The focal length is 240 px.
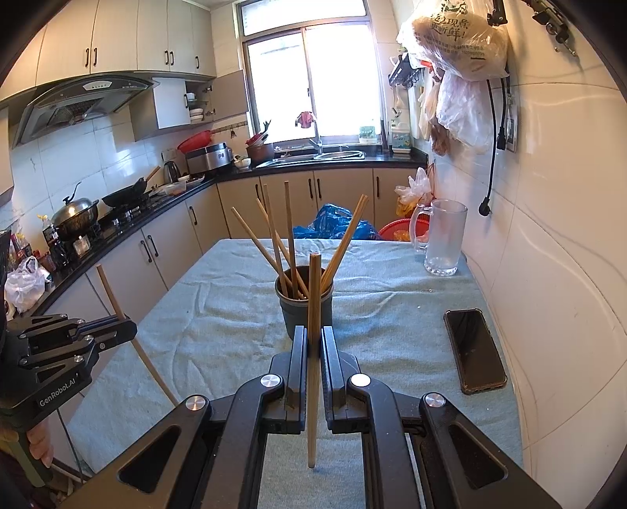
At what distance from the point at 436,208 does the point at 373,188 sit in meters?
1.063

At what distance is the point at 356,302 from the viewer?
0.437 meters

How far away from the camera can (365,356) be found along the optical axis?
0.338m

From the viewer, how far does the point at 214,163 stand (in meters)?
1.532

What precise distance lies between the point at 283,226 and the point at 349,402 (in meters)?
1.659

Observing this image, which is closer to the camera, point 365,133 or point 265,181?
point 265,181

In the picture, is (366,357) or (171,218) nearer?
(366,357)

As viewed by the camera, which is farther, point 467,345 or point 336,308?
point 336,308

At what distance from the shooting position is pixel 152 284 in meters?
1.092

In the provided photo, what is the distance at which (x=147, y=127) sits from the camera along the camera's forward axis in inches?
46.99

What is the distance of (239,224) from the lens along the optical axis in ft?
5.796

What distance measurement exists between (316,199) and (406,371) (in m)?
1.360

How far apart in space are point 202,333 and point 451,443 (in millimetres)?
439

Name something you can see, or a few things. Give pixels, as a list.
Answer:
- grey holder (304, 304)

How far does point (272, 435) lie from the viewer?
9.71 inches

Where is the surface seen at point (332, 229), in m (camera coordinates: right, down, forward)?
(0.096, -0.169, 0.974)

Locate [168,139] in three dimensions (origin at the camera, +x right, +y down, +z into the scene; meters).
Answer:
(-1.220, -1.144, 1.601)

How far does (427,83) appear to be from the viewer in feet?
2.371
